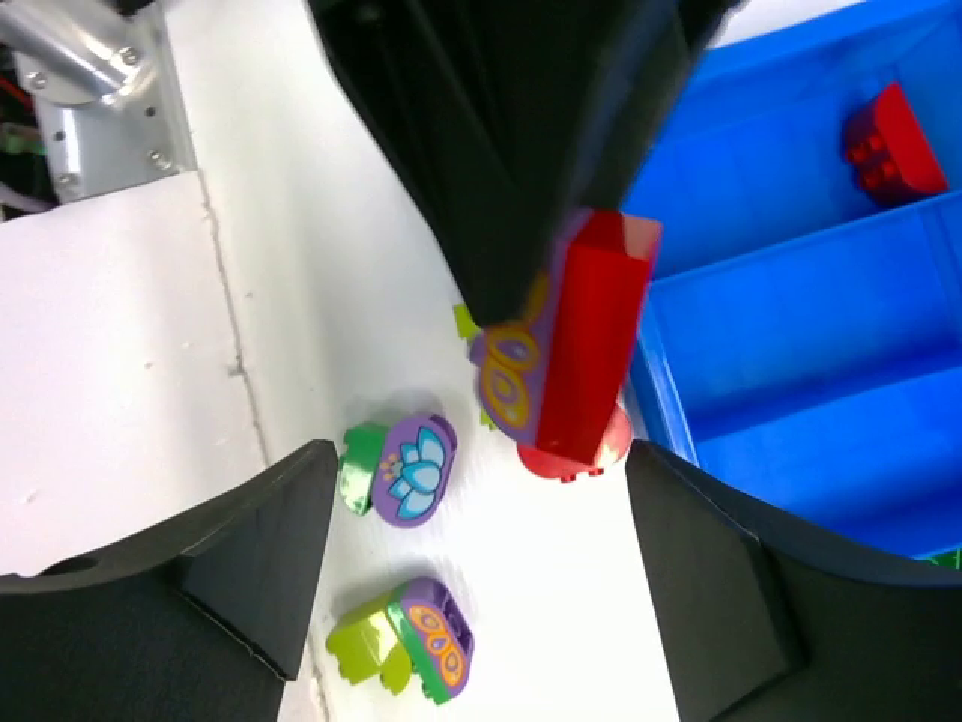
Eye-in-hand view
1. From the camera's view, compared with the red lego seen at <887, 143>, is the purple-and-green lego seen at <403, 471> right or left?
Left.
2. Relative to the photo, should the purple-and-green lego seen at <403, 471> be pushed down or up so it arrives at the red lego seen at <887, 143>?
Up.
